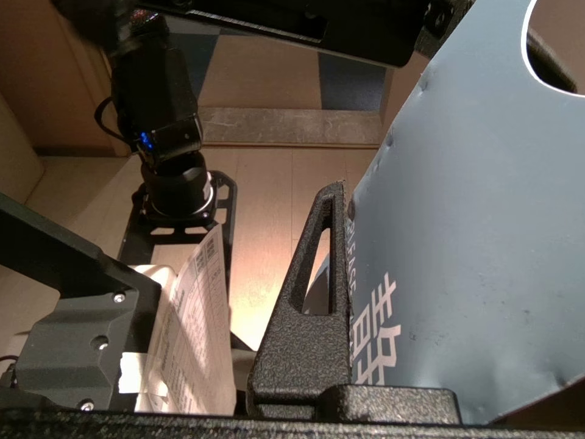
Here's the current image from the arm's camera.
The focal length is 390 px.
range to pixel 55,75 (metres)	1.316
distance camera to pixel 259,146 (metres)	1.514
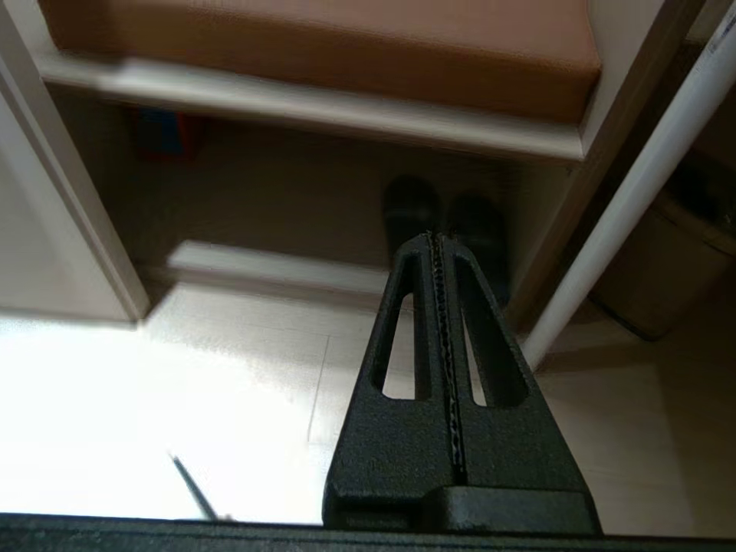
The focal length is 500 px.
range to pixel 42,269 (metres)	0.764
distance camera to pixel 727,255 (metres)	0.737
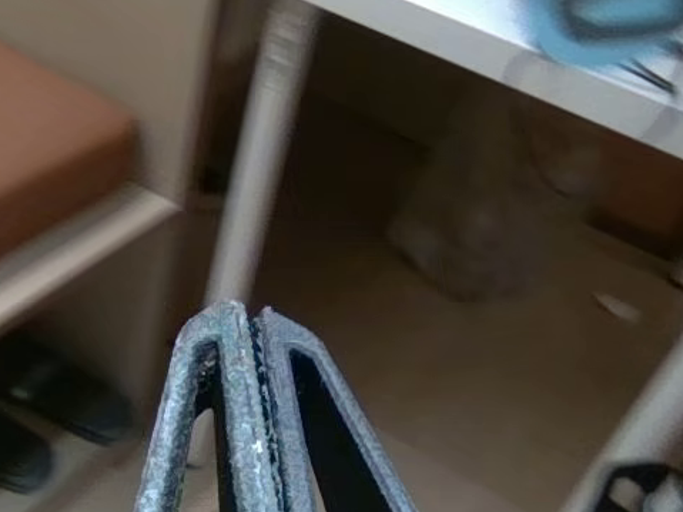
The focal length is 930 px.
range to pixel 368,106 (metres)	2.167
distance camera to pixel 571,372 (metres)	1.671
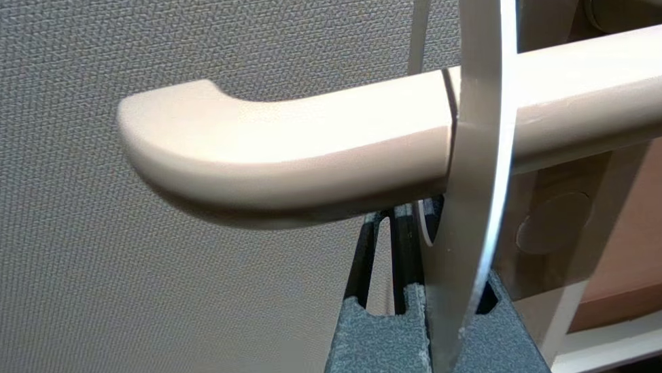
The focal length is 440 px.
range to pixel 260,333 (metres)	0.213
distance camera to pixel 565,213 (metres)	0.170
